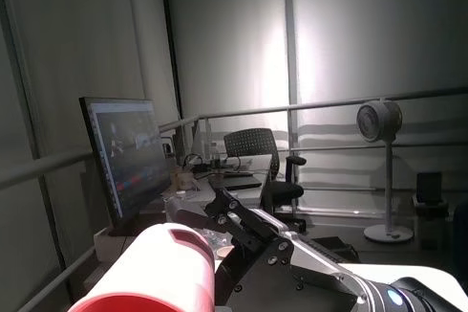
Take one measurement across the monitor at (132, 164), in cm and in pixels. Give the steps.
True span ≈ 36.1 cm
Endpoints: (115, 99), (143, 206)
Apparent span = √((143 − 115)² + (206 − 99)²) = 111 px
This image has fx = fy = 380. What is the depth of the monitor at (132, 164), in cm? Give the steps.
Distance = focal length × true span ÷ apparent span = 380 × 36.1 ÷ 111 = 123.6 cm
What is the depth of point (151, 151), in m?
1.503
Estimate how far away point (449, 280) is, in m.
0.643
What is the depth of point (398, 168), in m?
2.971
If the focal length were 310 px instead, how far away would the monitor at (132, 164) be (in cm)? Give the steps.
Distance = focal length × true span ÷ apparent span = 310 × 36.1 ÷ 111 = 100.8 cm
